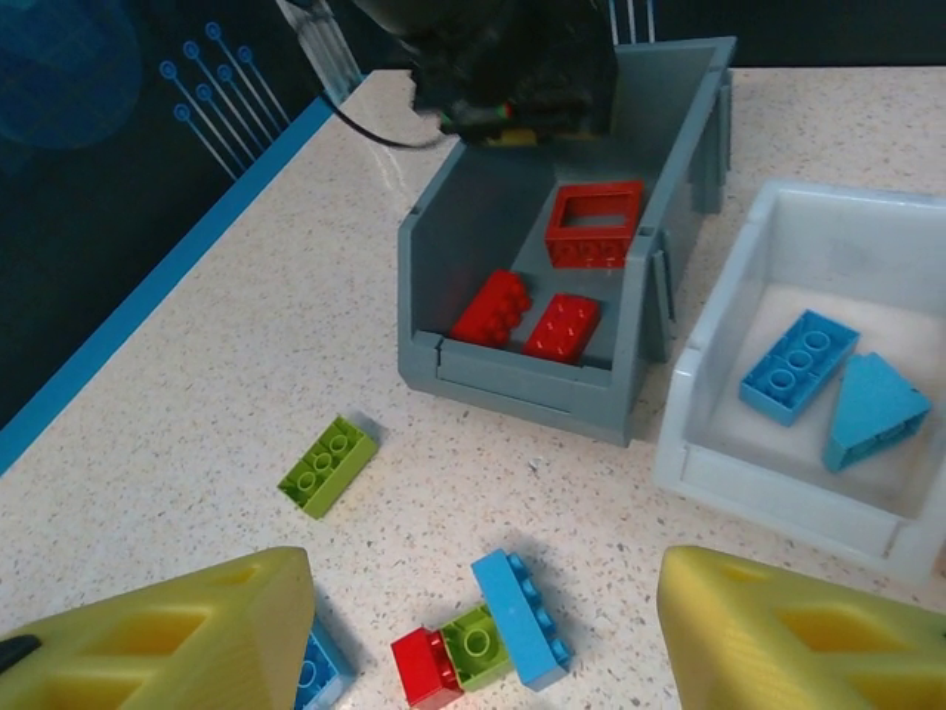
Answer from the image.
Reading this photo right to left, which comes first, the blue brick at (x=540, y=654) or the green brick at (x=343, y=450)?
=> the blue brick
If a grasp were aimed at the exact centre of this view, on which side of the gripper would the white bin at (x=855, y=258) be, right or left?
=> right
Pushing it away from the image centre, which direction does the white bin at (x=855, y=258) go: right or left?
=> right
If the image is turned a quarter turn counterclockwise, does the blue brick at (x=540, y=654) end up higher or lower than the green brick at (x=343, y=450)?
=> higher
